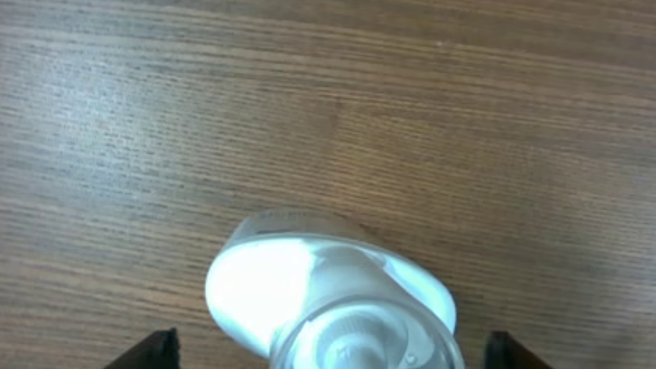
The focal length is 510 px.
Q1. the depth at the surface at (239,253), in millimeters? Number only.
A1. 117

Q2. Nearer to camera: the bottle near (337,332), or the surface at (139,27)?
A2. bottle near (337,332)

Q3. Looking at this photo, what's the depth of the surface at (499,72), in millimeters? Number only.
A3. 220

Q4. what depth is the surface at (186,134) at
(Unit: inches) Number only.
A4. 8.2

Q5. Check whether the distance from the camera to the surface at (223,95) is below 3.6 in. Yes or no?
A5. no

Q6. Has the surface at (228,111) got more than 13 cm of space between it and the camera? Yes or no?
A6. yes

